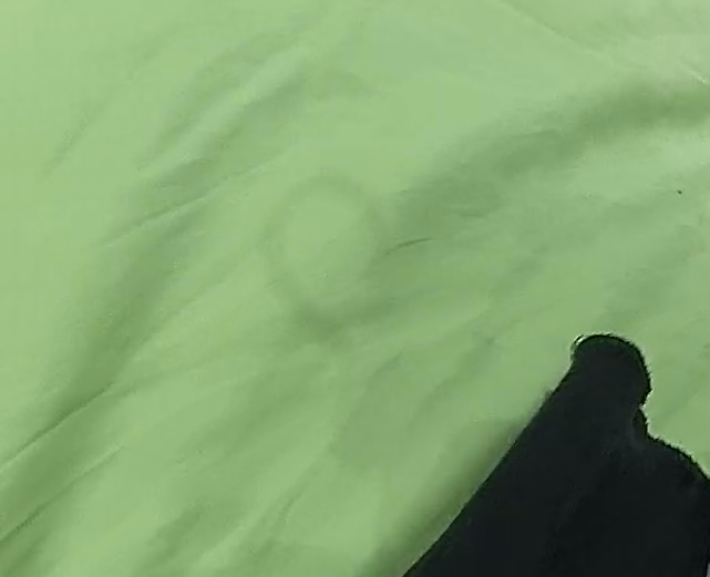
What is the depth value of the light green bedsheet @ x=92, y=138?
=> 181 millimeters.
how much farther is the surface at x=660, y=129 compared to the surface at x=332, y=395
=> 77 millimeters.
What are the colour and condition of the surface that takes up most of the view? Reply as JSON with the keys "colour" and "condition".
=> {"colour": "light green", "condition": "wrinkled"}
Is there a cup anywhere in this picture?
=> No, there's no cup.
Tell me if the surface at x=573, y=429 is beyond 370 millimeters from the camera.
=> No.
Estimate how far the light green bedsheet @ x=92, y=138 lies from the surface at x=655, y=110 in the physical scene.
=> 202 millimeters.
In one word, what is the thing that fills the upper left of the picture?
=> Fabric
